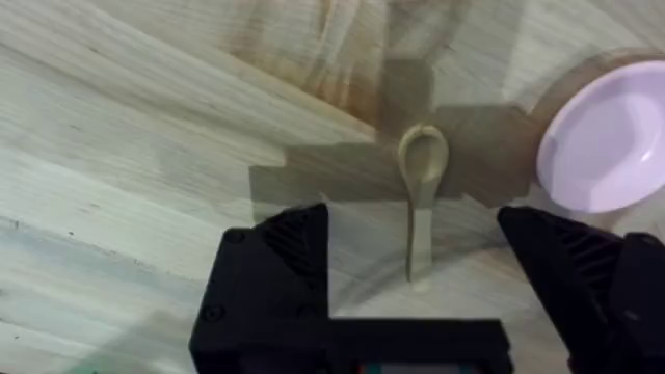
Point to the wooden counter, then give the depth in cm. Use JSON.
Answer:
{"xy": [125, 156], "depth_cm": 19.0}

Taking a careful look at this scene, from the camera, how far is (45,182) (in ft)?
0.640

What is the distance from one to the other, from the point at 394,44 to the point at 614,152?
0.129m

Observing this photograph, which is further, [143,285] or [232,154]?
[143,285]

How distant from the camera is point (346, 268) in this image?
9.27 inches

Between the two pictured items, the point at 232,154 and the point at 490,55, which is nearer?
the point at 490,55

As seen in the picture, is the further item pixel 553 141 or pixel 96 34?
pixel 553 141

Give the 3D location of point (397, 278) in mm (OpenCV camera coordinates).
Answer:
(43, 56, 242)

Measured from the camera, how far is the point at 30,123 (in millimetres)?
179

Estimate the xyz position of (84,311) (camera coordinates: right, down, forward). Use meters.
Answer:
(-0.159, 0.078, 0.246)

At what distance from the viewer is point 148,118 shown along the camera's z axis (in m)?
0.180

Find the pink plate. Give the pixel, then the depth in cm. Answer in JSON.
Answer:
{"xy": [607, 140], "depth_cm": 19.1}

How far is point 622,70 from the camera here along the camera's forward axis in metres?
0.166

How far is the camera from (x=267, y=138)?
188 mm

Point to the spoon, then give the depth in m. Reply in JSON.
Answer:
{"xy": [420, 192], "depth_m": 0.207}

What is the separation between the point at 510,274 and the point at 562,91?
0.392ft

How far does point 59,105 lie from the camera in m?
0.175

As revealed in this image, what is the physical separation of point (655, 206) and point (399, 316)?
16.6 centimetres

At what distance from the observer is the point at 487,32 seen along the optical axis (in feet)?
0.544

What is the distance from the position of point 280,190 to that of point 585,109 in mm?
155
